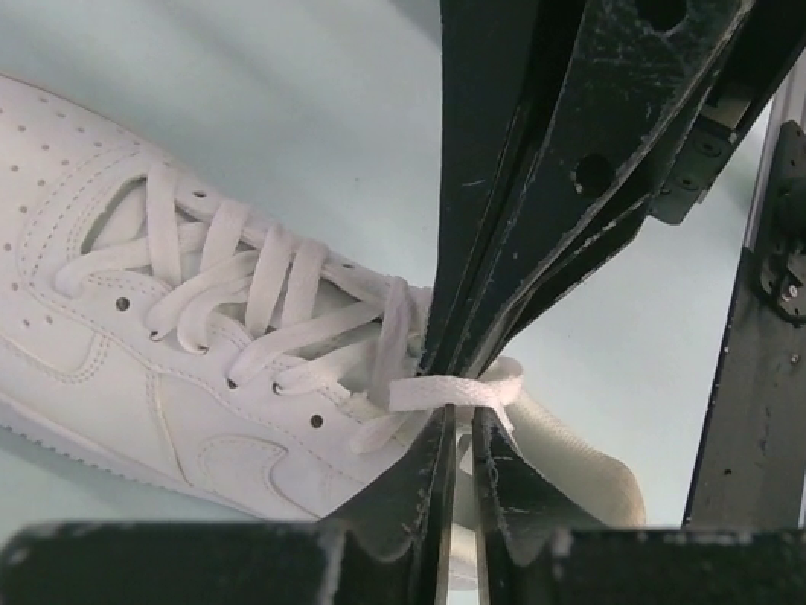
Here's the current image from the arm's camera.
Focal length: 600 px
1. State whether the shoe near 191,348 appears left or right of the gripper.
left
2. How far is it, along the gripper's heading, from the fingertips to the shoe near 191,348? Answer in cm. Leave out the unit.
2.4
